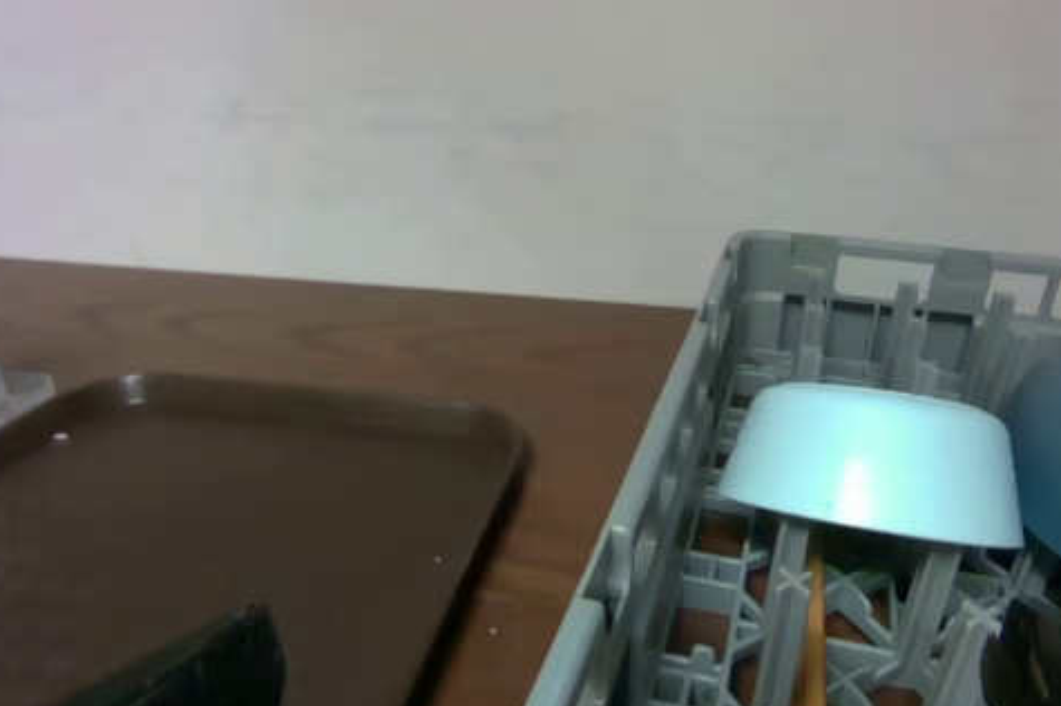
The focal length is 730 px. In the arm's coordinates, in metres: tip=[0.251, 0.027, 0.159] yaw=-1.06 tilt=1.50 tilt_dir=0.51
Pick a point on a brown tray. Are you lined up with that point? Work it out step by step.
Brown tray: pixel (179, 499)
Spot straight below the gripper: below the picture
Error right in the picture ≈ -0.234 m
Error up in the picture ≈ 0.240 m
Picture right, in the arm's axes = (cos(yaw), sin(yaw)) = (cos(-1.06), sin(-1.06)) = (0.489, -0.872)
Picture up, in the arm's axes = (-sin(yaw), cos(yaw)) = (0.872, 0.489)
Move = error right × picture right + error up × picture up = -0.234 × (0.489, -0.872) + 0.240 × (0.872, 0.489) = (0.095, 0.321) m
Target = tip + move = (0.251, 0.027) + (0.095, 0.321) = (0.346, 0.348) m
Distance to move = √(0.095² + 0.321²) = 0.335 m
Lined up (within 0.02 m)? 0.335 ≥ 0.02, so no
